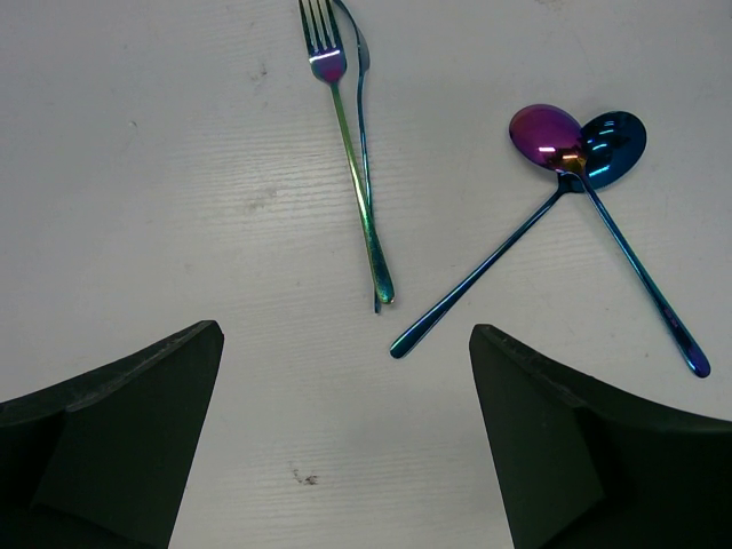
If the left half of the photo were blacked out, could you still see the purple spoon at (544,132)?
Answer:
yes
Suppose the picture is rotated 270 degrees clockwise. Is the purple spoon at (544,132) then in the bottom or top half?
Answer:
top
